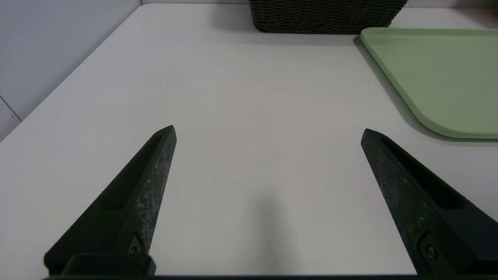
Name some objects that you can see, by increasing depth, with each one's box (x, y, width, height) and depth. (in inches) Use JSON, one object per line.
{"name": "green tray", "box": [361, 28, 137, 111], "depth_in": 12.9}
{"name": "black wicker basket", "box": [250, 0, 157, 34], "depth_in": 16.2}

